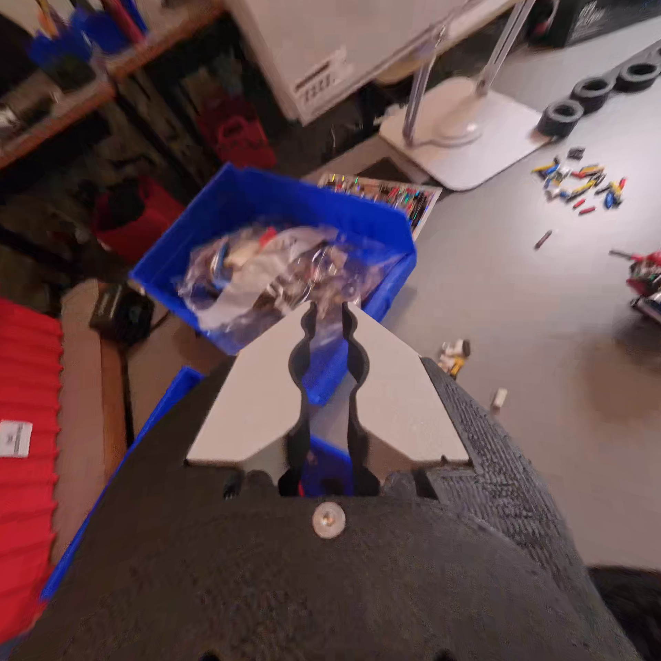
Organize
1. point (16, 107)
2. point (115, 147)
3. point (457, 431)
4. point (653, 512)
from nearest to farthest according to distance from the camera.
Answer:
point (457, 431) → point (653, 512) → point (16, 107) → point (115, 147)

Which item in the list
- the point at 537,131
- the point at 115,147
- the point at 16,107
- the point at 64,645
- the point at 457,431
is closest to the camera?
the point at 64,645

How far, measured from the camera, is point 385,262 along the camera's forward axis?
288 millimetres

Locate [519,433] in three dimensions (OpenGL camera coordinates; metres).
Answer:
(0.181, -0.098, -0.265)

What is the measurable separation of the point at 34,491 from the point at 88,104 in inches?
55.23

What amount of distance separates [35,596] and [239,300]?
1.174ft

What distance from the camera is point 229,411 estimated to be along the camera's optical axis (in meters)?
0.07

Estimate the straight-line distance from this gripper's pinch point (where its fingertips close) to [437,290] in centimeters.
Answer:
23.5

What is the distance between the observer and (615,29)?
1.375 feet

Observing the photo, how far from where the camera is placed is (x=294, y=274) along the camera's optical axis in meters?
0.32

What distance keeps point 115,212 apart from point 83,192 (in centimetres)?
38.2

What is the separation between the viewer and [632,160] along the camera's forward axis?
33.7cm

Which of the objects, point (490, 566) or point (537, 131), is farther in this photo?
point (537, 131)

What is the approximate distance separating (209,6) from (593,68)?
49.32 inches

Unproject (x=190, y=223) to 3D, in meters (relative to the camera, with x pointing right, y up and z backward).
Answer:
(-0.194, 0.149, -0.385)

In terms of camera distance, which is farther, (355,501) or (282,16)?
(282,16)

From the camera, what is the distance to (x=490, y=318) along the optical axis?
1.028 ft

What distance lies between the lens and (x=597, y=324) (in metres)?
0.28

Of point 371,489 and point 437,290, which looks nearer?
point 371,489

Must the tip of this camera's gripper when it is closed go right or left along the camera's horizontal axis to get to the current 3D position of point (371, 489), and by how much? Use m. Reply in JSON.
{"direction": "right", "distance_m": 0.039}

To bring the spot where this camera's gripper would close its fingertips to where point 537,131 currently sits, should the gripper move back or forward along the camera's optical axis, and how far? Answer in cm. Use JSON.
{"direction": "forward", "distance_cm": 23.5}

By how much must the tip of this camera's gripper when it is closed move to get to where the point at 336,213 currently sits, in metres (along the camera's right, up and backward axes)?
(0.007, 0.127, -0.184)

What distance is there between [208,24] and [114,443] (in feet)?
5.12

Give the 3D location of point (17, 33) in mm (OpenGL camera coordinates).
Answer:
(-1444, 1366, -1277)

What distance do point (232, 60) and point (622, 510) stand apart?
2.49 m

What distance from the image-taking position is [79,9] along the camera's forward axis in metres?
1.12

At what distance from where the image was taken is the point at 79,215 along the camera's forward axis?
167.0cm
